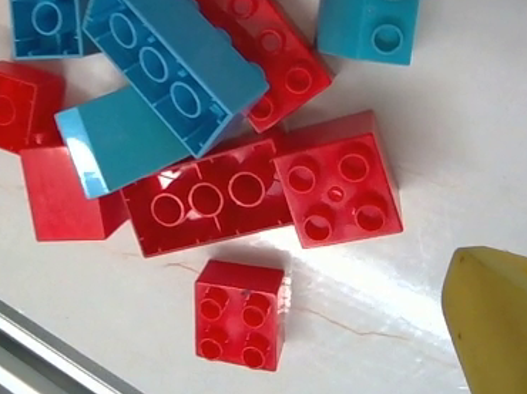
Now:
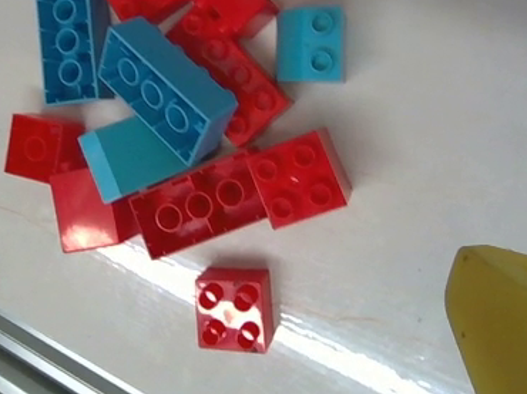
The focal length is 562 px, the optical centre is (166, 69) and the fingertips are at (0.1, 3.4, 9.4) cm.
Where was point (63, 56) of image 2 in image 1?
out of view
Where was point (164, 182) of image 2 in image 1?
[164, 170]
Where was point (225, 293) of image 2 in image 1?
[231, 302]
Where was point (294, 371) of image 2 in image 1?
[305, 381]
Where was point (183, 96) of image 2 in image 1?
[195, 74]
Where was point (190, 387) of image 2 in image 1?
[183, 383]
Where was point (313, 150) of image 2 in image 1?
[367, 159]
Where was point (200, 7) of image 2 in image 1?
out of view
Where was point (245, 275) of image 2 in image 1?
[256, 279]
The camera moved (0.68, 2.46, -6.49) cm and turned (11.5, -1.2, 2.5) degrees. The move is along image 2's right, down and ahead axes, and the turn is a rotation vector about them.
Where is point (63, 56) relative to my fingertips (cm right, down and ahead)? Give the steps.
In image 1: out of view, so can't triangulate
Depth ≈ 29.6 cm
Right of the camera = (x − centre x) × depth ÷ focal length = (63 − 166) × 29.6 ÷ 562 = -5.4 cm
Down from the camera = (y − centre y) × depth ÷ focal length = (56 − 69) × 29.6 ÷ 562 = -0.7 cm
Offset = (right, down, depth) − fingertips = (-5.4, -0.7, 29.6) − (0.1, 3.4, 9.4) = (-5.5, -4.1, 20.2) cm
Would the fingertips close on that exact spot? no
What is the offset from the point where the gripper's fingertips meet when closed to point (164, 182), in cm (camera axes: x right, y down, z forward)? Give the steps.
In image 1: (164, 170)
Lens distortion: small
With the camera's turn undone = (164, 170) rotated by (-11.5, 1.2, -2.5) degrees = (183, 292)
Shift in y = 292 − 182 = 110 px
Pixels from centre = 292 − 69 = 223 px
Depth = (focal length × move down − pixels from centre × move ahead) ÷ shift = (562 × 2.46 − 223 × (-6.49)) ÷ 110 = (1382.52 − (-1447.27)) ÷ 110 = 2829.79 ÷ 110 = 25.7 cm
Right of the camera = (x − centre x) × depth ÷ focal length = (164 − 166) × 25.7 ÷ 562 = -0.1 cm
Down from the camera = (y − centre y) × depth ÷ focal length = (182 − 69) × 25.7 ÷ 562 = 5.2 cm
Offset = (right, down, depth) − fingertips = (-0.1, 5.2, 25.7) − (0.1, 3.4, 9.4) = (-0.2, 1.8, 16.3) cm
Would the fingertips close on that exact spot? no
